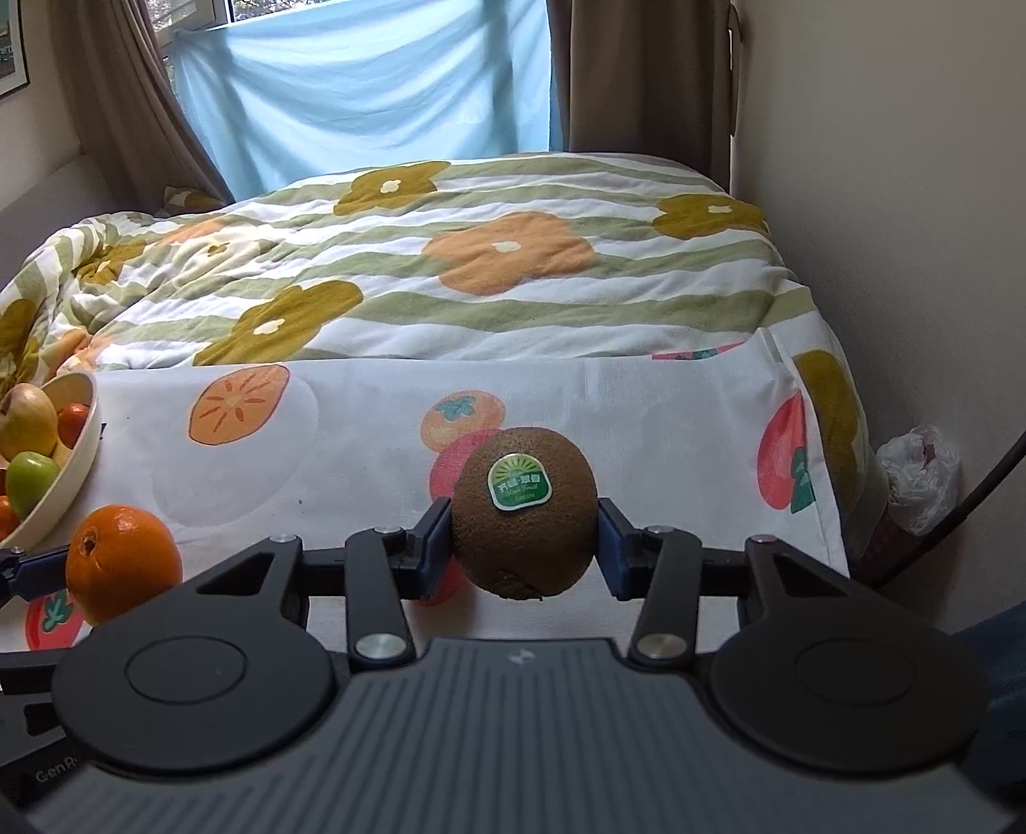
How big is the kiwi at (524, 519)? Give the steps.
Actual span ≈ 4.9 cm
Edges: (524, 426), (524, 600)
Span in pixels = 600 - 426 = 174 px
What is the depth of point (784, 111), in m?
0.815
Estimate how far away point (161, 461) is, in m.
0.260
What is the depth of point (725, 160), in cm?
115.0
